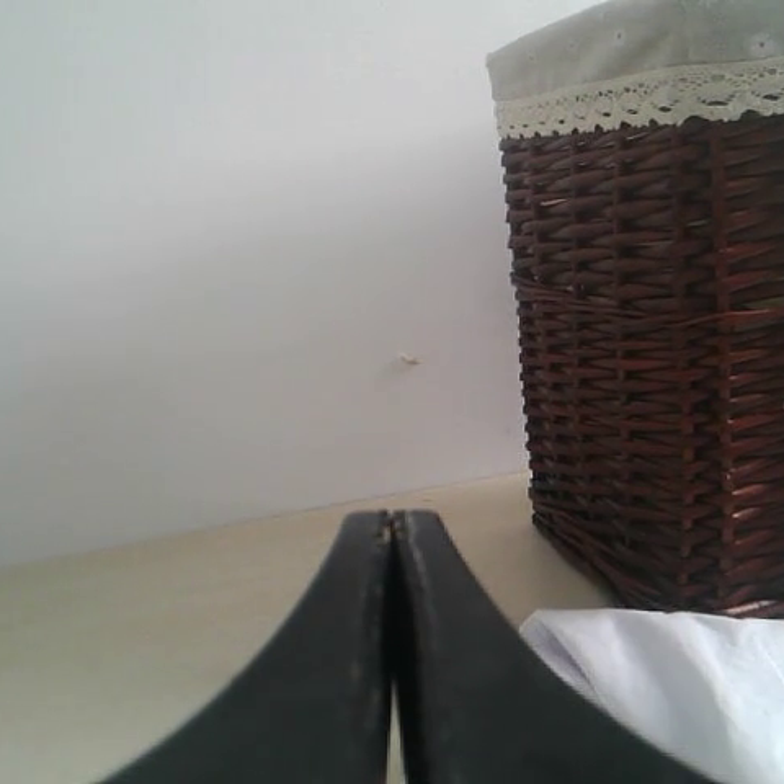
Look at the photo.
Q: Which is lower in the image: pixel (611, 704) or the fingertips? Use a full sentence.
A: Pixel (611, 704) is lower in the image.
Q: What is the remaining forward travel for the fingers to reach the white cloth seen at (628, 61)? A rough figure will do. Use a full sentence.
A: The white cloth seen at (628, 61) lies ahead of the gripper tips, along the gripper axis, by 35 cm.
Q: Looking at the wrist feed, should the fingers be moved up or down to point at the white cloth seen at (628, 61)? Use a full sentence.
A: In the camera picture, the jaws need to travel toward the white cloth seen at (628, 61) by going up.
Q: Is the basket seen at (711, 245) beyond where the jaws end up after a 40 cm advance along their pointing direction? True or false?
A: false
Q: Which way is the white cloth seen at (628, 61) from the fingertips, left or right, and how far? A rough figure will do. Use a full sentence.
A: The TCP must translate sideways to align with the white cloth seen at (628, 61), by 13 cm to the right.
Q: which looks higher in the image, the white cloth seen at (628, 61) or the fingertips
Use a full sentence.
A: The white cloth seen at (628, 61) is higher in the image.
